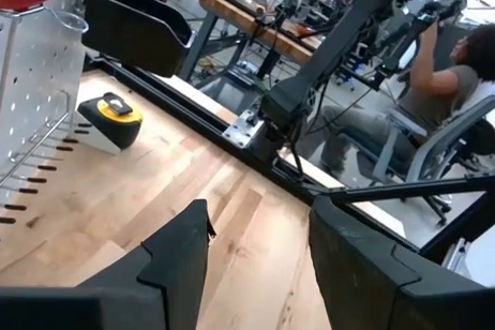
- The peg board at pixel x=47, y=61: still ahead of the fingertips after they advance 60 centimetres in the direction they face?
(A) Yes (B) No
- B
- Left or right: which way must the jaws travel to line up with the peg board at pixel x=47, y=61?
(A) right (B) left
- B
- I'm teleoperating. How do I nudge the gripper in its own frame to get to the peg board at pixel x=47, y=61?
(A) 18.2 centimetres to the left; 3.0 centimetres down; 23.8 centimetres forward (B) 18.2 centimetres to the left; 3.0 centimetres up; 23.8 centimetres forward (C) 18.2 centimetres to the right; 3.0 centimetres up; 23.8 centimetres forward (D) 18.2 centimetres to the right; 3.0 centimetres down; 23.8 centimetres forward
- B
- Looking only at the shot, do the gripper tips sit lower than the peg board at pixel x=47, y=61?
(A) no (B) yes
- B
